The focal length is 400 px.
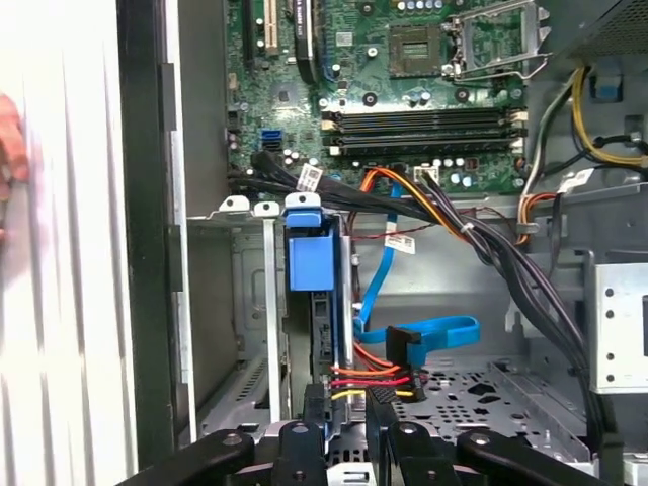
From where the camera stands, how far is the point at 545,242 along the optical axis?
0.296 m

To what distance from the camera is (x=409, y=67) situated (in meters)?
0.329

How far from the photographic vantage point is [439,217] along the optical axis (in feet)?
0.913

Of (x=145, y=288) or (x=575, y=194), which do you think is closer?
(x=145, y=288)

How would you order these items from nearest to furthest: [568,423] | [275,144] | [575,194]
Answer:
1. [568,423]
2. [575,194]
3. [275,144]

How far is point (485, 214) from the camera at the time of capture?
0.335m

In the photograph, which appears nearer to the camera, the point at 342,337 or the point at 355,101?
the point at 342,337

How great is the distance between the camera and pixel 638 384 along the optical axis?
0.608 feet

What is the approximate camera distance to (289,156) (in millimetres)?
333

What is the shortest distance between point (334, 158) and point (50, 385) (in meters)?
0.342

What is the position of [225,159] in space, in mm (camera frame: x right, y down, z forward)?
(-79, -73, 326)

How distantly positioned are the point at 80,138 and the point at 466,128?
0.345 meters

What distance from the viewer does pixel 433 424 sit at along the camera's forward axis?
25.0 centimetres

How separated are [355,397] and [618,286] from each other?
0.454 feet

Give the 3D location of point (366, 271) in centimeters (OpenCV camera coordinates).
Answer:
(3.8, 2.0, 35.4)

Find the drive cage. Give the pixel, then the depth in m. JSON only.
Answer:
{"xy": [244, 305], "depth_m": 0.355}

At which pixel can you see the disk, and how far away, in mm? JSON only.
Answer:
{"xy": [311, 263], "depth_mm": 198}

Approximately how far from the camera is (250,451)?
0.104 m

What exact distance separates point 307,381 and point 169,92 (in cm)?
15.7
